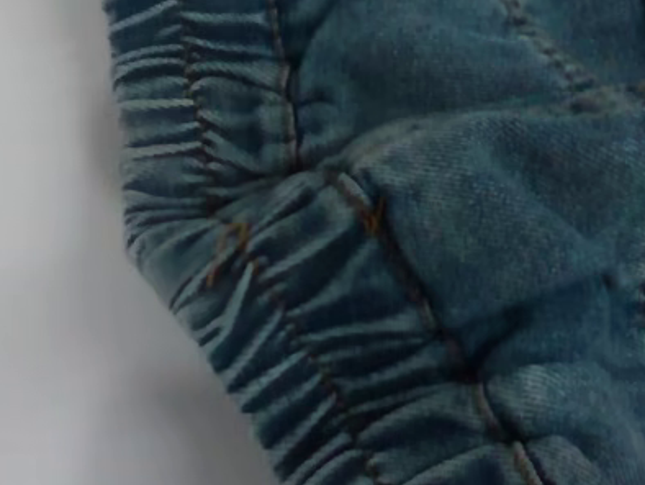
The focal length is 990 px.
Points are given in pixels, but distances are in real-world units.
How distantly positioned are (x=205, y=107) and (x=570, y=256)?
0.116 meters

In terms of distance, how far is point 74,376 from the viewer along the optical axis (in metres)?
0.286

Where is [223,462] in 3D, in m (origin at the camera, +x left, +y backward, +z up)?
(0.028, -0.284, -0.063)

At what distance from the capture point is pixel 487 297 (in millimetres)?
262

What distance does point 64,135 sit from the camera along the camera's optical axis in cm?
30.6

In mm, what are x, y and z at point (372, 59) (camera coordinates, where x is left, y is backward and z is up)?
(-15, -300, 55)

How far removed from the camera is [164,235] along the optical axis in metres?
0.288

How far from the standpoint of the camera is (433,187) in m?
0.266

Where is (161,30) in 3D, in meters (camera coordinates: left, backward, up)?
(0.050, -0.307, 0.066)

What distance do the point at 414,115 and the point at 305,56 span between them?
40 millimetres

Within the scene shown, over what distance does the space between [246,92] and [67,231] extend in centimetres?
6.9

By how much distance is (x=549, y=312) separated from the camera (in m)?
0.265

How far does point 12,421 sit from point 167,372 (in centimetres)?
4.6

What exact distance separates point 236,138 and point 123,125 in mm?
36

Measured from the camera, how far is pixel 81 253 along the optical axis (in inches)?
11.66

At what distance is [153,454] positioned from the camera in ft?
0.924

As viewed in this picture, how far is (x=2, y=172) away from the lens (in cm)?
30.1

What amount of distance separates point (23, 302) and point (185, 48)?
3.63 inches
